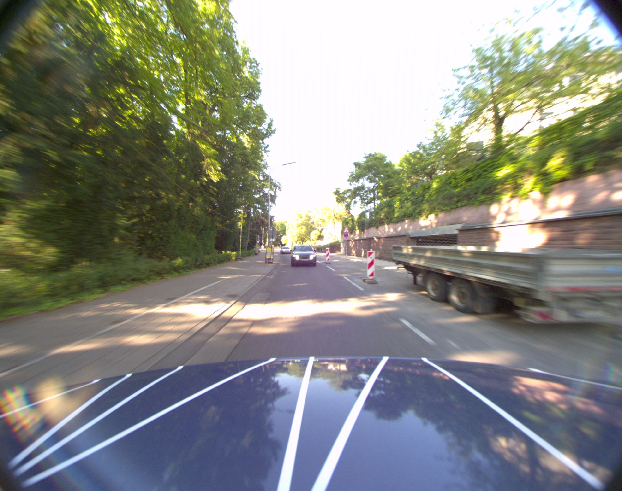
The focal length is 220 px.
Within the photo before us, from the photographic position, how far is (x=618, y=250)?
5.65 m

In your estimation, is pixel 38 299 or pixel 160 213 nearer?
pixel 38 299

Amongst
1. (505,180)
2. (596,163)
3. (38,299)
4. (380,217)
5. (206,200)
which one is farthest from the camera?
(380,217)

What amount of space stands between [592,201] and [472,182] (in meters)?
5.56

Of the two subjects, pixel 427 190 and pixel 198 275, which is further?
pixel 427 190

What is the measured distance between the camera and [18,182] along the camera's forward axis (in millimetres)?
4564

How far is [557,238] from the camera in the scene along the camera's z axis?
23.0 ft

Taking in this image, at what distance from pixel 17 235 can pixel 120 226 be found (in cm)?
231

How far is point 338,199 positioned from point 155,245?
2901cm

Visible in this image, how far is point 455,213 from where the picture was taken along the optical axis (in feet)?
41.3

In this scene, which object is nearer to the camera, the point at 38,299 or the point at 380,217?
the point at 38,299

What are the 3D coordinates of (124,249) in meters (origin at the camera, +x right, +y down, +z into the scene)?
(-7.11, 0.05, 8.26)

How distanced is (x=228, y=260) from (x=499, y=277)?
16.5m

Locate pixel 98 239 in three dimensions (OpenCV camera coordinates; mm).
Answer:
(-6092, -247, 6217)

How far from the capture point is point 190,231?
36.6 ft

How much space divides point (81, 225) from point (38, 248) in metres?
1.02

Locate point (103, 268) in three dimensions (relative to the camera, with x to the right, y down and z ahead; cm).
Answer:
(-668, 66, 699)

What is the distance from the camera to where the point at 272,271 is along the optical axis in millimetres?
13892

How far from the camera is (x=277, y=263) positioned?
1929 centimetres

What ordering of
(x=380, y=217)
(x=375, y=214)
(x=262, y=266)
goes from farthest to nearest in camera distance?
(x=375, y=214)
(x=380, y=217)
(x=262, y=266)

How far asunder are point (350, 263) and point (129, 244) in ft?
48.4

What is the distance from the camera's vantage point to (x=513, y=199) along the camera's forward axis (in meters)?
9.13

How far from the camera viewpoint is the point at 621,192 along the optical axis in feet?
19.8
